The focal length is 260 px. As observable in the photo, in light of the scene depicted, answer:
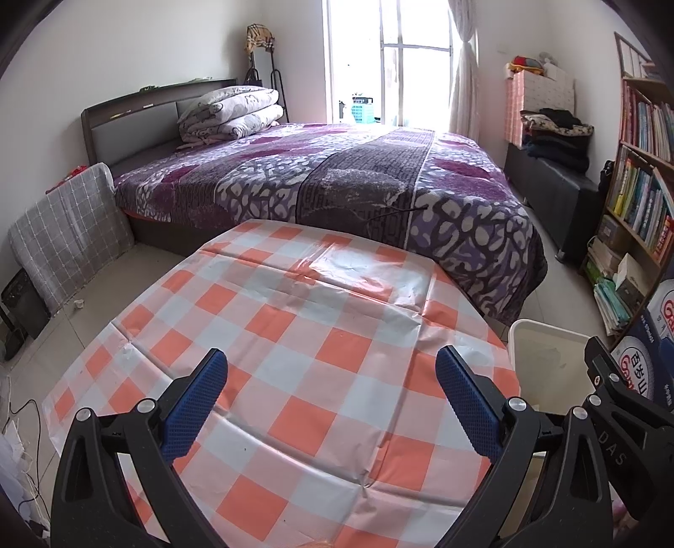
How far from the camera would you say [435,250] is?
19.28 inches

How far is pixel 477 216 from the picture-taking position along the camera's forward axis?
44.9 cm

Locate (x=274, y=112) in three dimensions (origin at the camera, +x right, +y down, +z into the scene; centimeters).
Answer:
(-44.2, -128.2, 167.1)

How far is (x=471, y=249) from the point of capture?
1.507 ft

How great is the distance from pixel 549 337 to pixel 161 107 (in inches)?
88.49

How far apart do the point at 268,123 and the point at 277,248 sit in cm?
165.5

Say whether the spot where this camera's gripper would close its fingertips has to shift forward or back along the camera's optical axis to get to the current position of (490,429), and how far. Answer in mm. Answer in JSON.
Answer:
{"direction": "back", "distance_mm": 70}

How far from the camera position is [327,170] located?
23.98 inches

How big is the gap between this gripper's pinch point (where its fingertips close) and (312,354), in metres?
0.19

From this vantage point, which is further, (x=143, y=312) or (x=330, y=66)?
(x=330, y=66)

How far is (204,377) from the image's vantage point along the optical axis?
8.9 centimetres

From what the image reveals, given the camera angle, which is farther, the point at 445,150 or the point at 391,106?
the point at 391,106

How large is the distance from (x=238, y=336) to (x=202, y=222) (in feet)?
1.85

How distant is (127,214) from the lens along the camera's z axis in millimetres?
1027

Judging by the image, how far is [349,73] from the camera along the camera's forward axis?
201.0 centimetres

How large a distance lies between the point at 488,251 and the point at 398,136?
37.47 inches

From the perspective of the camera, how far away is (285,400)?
0.26 meters

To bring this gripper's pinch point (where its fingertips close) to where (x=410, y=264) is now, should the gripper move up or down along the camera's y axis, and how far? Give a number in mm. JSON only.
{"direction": "up", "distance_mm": 60}

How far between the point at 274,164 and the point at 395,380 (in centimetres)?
66.9

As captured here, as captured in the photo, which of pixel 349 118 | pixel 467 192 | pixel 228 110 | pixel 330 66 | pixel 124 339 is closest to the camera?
pixel 124 339

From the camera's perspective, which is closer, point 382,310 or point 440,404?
point 440,404

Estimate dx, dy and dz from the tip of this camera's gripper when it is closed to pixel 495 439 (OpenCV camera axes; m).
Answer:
(0.050, 0.014, -0.075)

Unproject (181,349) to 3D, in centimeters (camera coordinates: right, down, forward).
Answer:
(-21.3, 10.0, 31.4)

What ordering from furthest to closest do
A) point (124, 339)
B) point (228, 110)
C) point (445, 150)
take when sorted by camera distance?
point (228, 110) → point (445, 150) → point (124, 339)

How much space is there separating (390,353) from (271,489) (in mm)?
210

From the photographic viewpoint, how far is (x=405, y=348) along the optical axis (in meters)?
0.31

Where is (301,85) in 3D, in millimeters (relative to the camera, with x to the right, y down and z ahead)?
(-308, -1987, 2110)
